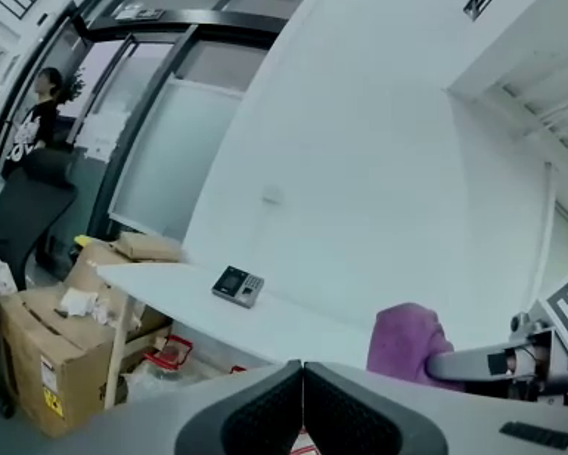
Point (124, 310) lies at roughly 654 mm from the camera.
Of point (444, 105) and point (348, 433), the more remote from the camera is point (444, 105).
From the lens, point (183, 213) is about 1548 mm away.
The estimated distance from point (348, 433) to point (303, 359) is 494 mm.
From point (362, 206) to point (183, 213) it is 1202 mm.
